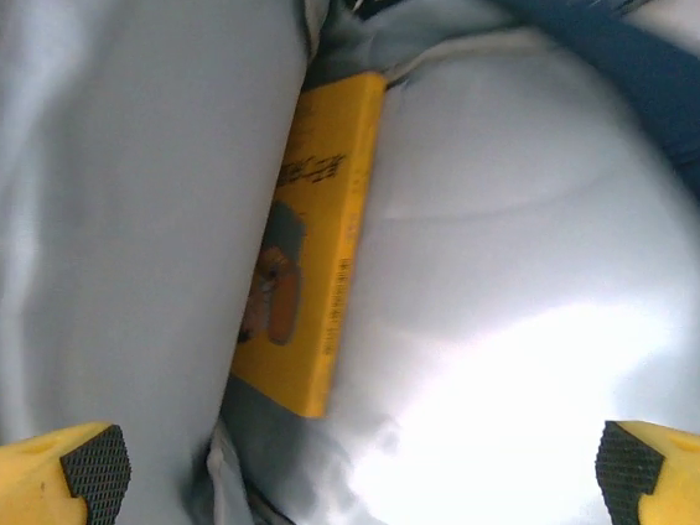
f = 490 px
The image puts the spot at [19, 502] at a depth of 68 mm.
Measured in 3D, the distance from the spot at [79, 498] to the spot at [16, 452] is 12 mm.
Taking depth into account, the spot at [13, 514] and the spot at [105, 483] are 23 mm apart.
